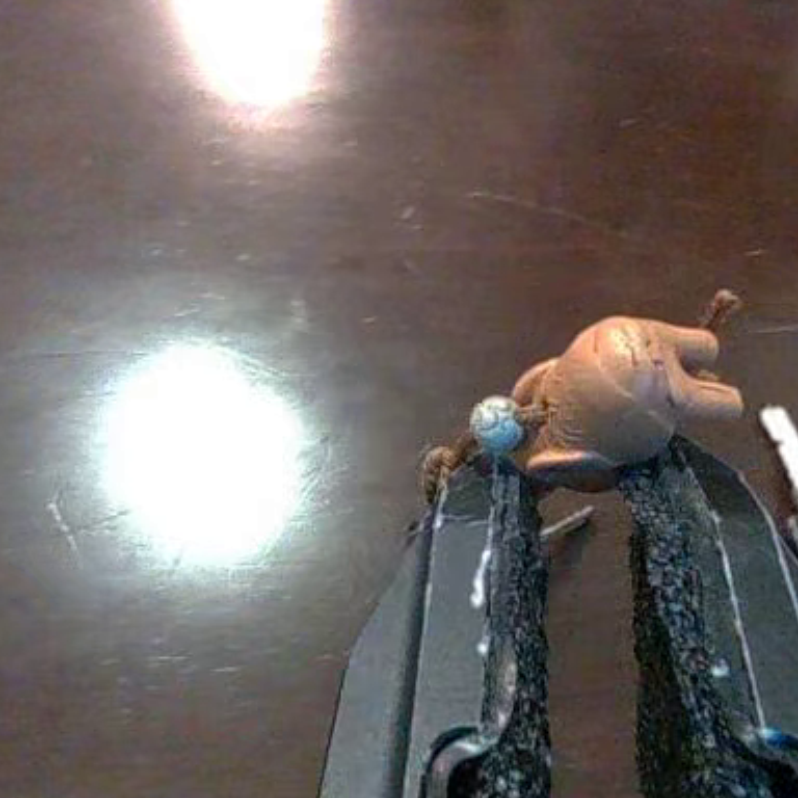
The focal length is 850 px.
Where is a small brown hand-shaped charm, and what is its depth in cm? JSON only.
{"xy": [632, 381], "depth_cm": 8.6}
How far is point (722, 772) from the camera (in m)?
0.064
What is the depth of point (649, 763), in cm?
7.9
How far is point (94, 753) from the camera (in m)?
0.149
